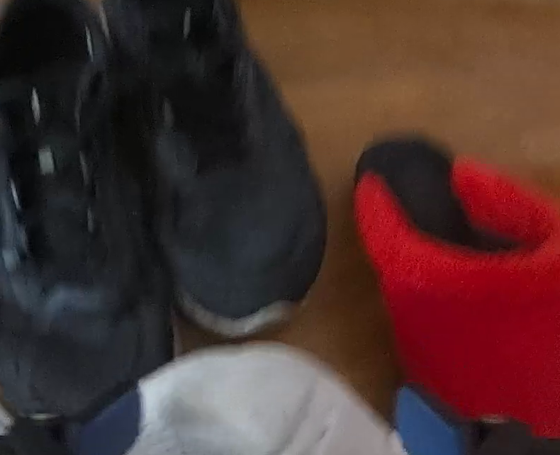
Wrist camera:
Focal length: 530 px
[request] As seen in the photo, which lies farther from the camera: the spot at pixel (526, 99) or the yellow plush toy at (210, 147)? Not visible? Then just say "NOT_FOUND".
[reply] NOT_FOUND
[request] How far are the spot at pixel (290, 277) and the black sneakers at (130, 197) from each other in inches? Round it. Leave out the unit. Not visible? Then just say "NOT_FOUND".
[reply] 3
